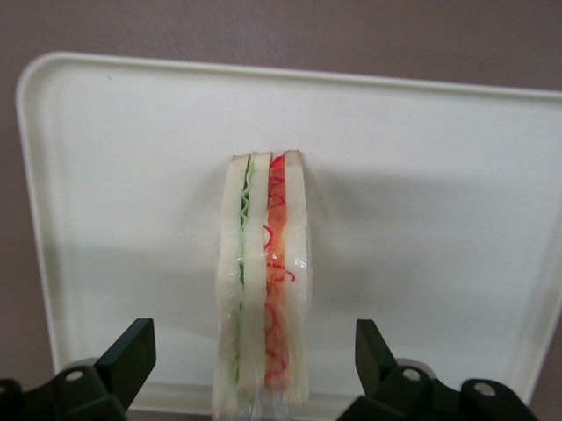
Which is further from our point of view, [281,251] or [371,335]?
[281,251]

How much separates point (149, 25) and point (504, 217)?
269mm

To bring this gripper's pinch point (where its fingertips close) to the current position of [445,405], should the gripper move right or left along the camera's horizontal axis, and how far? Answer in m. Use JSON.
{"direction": "right", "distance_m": 0.059}

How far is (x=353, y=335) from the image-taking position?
0.268 metres

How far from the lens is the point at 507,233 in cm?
24.3

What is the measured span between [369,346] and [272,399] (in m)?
0.077

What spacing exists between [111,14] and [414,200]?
229mm

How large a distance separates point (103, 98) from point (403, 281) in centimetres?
24.5

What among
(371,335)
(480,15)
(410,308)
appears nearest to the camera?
(371,335)

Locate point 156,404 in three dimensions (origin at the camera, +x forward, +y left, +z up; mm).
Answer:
(287, 108, -161)

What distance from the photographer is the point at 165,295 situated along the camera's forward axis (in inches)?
10.21

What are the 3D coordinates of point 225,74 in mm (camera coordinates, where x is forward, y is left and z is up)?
(215, 37, 89)

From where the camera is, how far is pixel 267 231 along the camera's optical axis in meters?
0.170

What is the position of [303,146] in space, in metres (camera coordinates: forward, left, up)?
(0.227, -0.013, 0.045)

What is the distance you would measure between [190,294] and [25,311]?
0.134m

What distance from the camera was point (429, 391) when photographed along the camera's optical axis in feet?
0.321

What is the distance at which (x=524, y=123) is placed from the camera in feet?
0.727

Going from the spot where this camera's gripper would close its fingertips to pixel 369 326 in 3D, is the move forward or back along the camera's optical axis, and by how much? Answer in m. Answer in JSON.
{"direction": "back", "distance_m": 0.028}

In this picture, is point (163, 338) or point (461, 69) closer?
point (461, 69)

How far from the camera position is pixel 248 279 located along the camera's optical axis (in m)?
0.161

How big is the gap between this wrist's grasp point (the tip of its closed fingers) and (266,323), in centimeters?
0.4

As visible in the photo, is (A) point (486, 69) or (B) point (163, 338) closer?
(A) point (486, 69)

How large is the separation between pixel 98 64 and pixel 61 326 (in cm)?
19.9

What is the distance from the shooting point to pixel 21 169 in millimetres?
235

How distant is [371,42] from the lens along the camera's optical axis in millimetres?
210

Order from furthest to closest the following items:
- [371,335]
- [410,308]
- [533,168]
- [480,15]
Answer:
[410,308]
[533,168]
[480,15]
[371,335]

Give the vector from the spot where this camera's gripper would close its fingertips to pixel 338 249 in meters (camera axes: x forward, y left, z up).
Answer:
(0.084, -0.052, 0.027)
